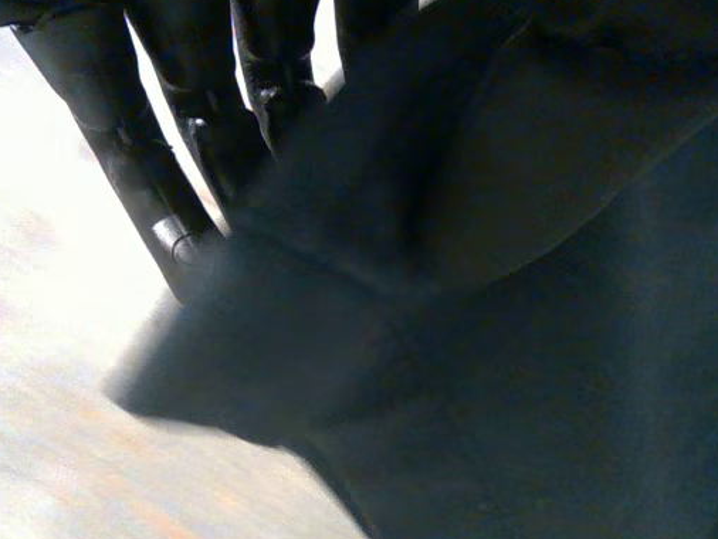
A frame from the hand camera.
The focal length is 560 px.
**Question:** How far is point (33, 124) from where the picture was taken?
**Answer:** It's roughly 30.4 in from the lens.

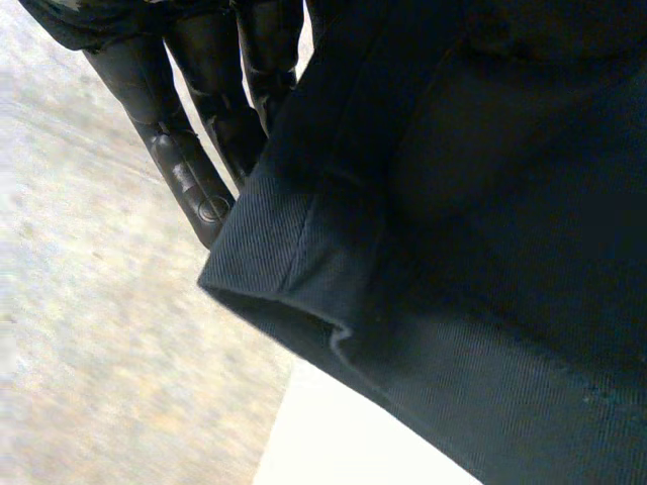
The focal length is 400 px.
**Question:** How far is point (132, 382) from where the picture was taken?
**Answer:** It's roughly 20.8 in from the lens.

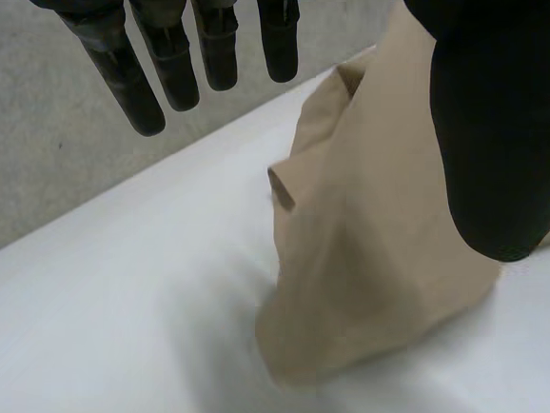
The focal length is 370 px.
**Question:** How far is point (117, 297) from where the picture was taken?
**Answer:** It's roughly 14.6 in from the lens.

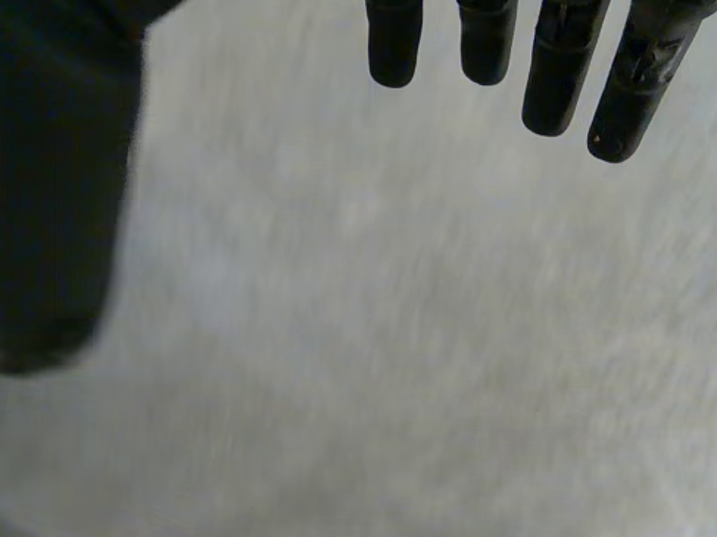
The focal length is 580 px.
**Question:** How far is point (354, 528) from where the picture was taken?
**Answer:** It's roughly 38.6 in from the lens.

